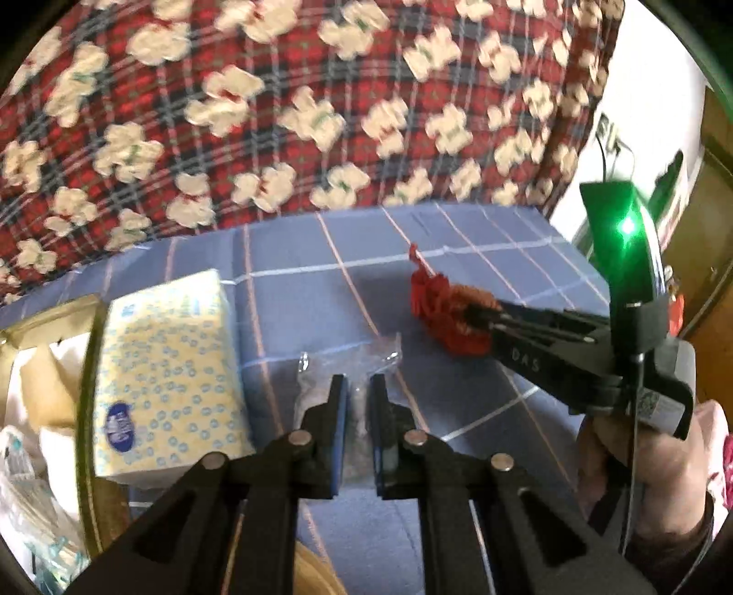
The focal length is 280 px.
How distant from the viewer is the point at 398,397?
0.191 meters

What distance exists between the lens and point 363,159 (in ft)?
1.023

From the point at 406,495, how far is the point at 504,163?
492 millimetres

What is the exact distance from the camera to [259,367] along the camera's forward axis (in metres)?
0.191

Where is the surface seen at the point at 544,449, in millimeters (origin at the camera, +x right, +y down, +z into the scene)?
(150, 110, 169)

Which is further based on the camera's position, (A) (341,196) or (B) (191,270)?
(A) (341,196)

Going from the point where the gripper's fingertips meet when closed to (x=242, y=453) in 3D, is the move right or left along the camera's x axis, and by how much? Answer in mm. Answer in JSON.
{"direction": "left", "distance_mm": 54}

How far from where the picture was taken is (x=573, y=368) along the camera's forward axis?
9.2cm

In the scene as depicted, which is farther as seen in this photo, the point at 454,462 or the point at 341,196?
the point at 341,196

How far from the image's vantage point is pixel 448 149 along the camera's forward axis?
13.03 inches

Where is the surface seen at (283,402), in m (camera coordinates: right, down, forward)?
(-0.050, 0.060, 0.177)

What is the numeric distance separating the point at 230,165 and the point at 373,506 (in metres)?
0.331

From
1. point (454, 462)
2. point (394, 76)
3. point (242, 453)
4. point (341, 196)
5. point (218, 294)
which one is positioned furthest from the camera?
point (341, 196)

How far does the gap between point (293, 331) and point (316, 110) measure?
231 mm

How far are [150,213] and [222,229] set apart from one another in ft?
0.313

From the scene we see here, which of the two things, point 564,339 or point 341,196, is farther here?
point 341,196

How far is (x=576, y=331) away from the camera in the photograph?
0.153 metres

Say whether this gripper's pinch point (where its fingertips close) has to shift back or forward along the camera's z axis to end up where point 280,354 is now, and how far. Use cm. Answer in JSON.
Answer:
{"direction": "forward", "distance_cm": 7.1}

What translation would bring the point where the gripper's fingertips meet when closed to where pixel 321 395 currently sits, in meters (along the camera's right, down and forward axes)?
(-0.018, 0.006, 0.003)

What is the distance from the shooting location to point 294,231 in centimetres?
30.5

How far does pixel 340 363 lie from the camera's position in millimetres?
143

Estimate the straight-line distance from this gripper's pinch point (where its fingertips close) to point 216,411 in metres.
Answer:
0.071

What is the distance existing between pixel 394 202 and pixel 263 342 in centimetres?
28.1

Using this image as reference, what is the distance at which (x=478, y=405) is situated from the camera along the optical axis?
0.193 metres

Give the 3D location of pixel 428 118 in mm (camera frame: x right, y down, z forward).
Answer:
(89, -249, 286)

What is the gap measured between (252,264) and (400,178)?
23.1 centimetres

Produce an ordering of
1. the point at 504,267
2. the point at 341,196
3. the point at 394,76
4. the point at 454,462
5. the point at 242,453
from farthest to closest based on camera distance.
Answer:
the point at 341,196 → the point at 504,267 → the point at 394,76 → the point at 242,453 → the point at 454,462
